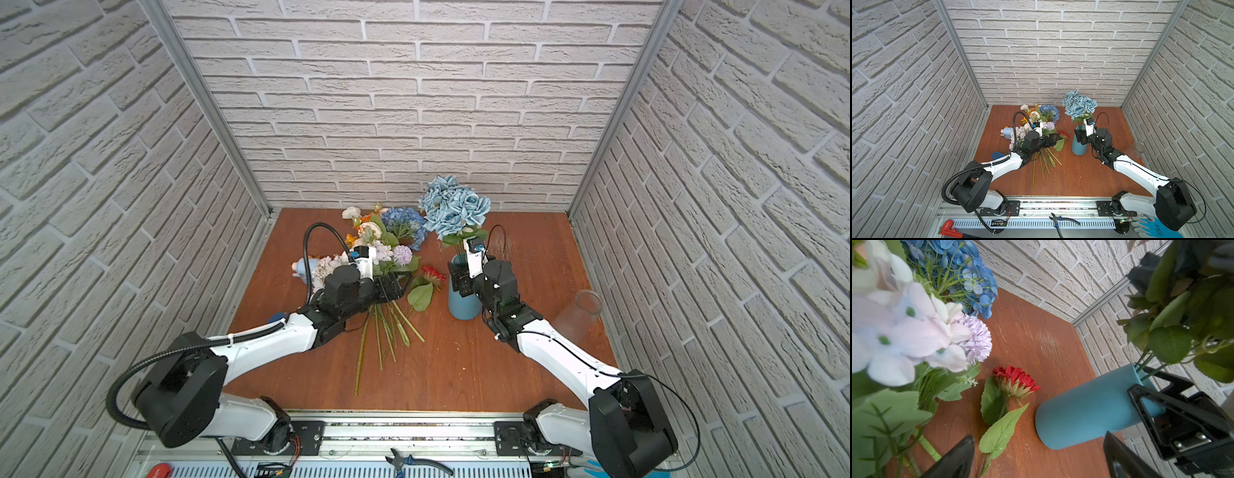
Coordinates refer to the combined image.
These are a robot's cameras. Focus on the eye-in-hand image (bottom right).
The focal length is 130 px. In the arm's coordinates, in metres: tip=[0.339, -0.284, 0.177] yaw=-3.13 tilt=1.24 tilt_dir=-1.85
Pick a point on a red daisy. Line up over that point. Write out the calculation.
Red daisy: pixel (1017, 380)
Where the gripper would land: (965, 461)
Offset right in the image ≈ 0.034 m
Offset up in the image ≈ 0.109 m
Image right, in the arm's axes = (cos(yaw), sin(yaw)) = (cos(-3.13), sin(-3.13)) = (-1.000, -0.012)
Image up, in the arm's axes = (-sin(yaw), cos(yaw)) = (0.012, -1.000)
Move = offset right * image right + offset up * image up = 0.034 * (-1.000, -0.012) + 0.109 * (0.012, -1.000) = (-0.033, -0.109) m
New position = tip + move = (0.339, -0.284) + (-0.033, -0.109) = (0.306, -0.393) m
Length of the move = sqrt((-0.033)^2 + (-0.109)^2) = 0.114 m
Already lined up (within 0.02 m)? 0.114 >= 0.02, so no
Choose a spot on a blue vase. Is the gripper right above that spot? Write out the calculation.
Blue vase: pixel (1090, 411)
Where the gripper would land: (965, 461)
Offset right in the image ≈ 0.135 m
Offset up in the image ≈ 0.059 m
Image right, in the arm's axes = (cos(yaw), sin(yaw)) = (cos(-3.13), sin(-3.13)) = (-1.000, -0.012)
Image up, in the arm's axes = (-sin(yaw), cos(yaw)) = (0.012, -1.000)
Move = offset right * image right + offset up * image up = 0.135 * (-1.000, -0.012) + 0.059 * (0.012, -1.000) = (-0.134, -0.061) m
New position = tip + move = (0.339, -0.284) + (-0.134, -0.061) = (0.205, -0.345) m
Length of the move = sqrt((-0.134)^2 + (-0.061)^2) = 0.147 m
Lined up (within 0.02 m)? 0.147 >= 0.02, so no
